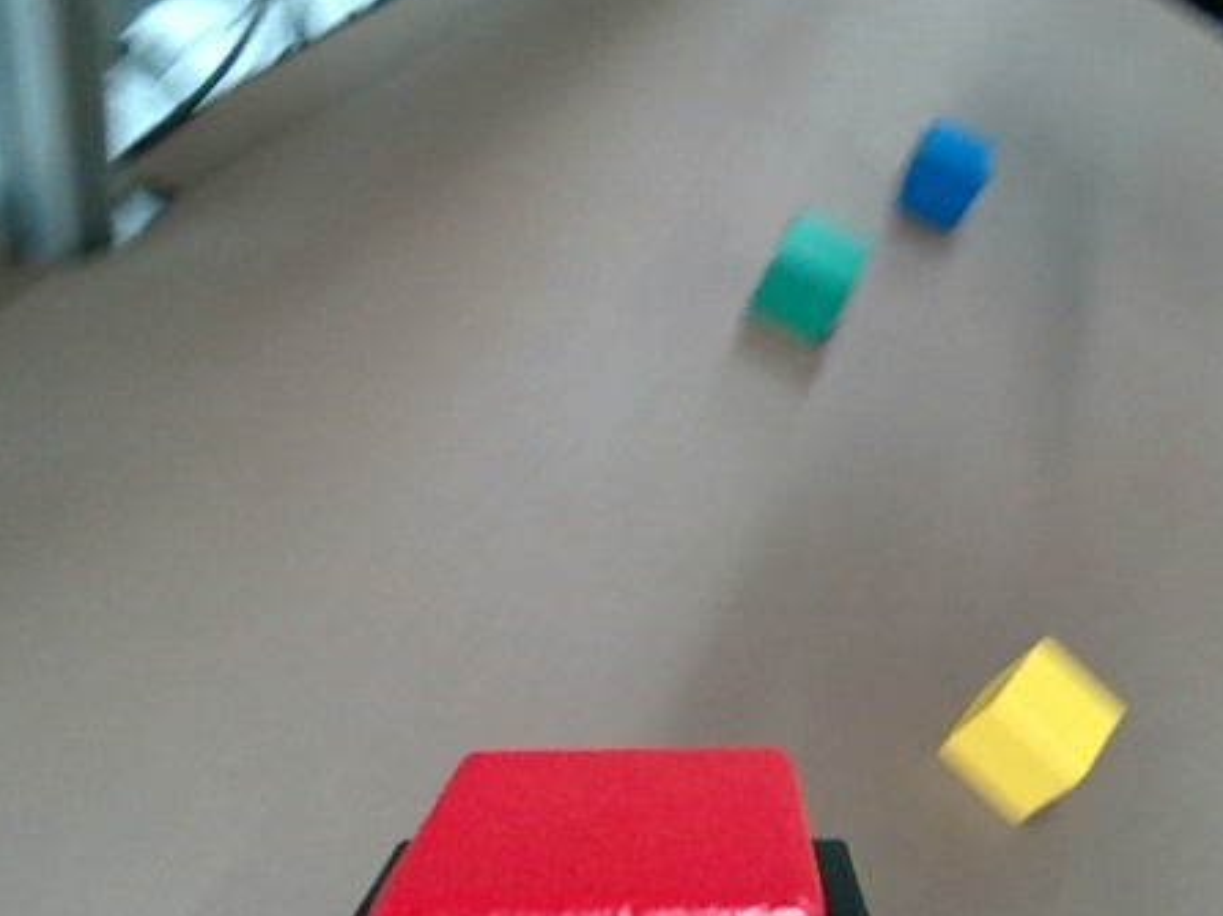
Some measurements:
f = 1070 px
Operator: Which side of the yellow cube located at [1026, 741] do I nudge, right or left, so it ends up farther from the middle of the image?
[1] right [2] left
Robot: 2
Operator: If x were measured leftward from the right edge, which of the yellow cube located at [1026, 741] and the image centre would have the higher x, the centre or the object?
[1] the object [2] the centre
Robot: 2
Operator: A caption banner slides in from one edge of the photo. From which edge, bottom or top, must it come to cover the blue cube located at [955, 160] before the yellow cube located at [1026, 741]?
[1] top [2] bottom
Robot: 1
